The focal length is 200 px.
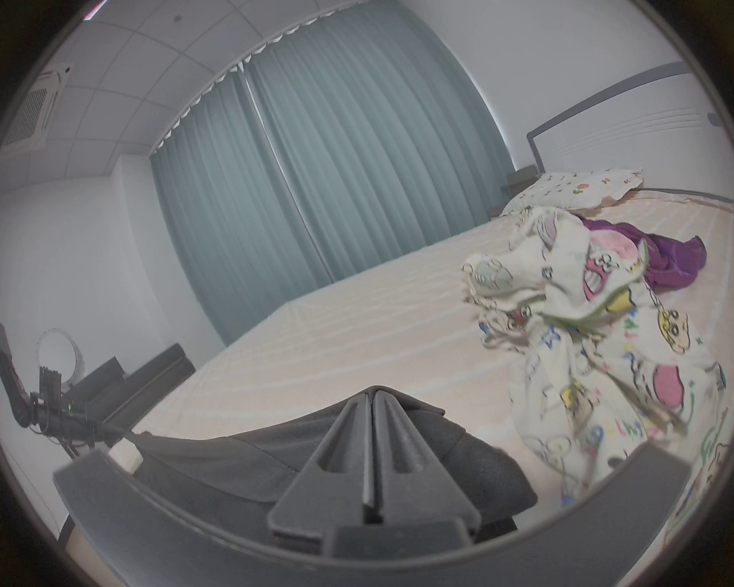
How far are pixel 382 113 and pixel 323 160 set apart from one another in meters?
0.571

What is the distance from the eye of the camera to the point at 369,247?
1.488 m

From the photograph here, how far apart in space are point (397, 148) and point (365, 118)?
0.346 metres

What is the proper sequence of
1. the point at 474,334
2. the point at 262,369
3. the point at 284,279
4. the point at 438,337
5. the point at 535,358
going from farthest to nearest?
the point at 284,279 → the point at 262,369 → the point at 438,337 → the point at 474,334 → the point at 535,358

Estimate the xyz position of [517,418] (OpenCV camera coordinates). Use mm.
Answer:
(121, 100, 119)

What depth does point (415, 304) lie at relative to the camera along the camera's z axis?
0.434m

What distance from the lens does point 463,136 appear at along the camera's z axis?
1138 millimetres

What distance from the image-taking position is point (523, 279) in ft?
0.537

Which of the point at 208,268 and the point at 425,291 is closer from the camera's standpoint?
the point at 425,291

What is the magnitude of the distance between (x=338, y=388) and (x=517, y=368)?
22.5 cm

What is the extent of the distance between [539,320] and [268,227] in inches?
71.36

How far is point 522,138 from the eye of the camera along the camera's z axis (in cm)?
90.6

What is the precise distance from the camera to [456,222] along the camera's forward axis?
4.457ft

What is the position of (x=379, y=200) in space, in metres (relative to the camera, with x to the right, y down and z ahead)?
(0.092, -0.691, 1.374)

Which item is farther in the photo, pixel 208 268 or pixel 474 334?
pixel 208 268

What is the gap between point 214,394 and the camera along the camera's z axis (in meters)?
0.391

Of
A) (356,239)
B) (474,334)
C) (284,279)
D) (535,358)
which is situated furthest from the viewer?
(284,279)

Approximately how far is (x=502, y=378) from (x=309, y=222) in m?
1.583

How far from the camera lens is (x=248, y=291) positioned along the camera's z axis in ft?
5.742

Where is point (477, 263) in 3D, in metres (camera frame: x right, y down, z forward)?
(0.130, -0.036, 0.213)

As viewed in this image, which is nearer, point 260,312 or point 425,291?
point 425,291

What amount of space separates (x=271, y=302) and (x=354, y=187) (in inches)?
49.02

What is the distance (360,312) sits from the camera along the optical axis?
1.746 ft
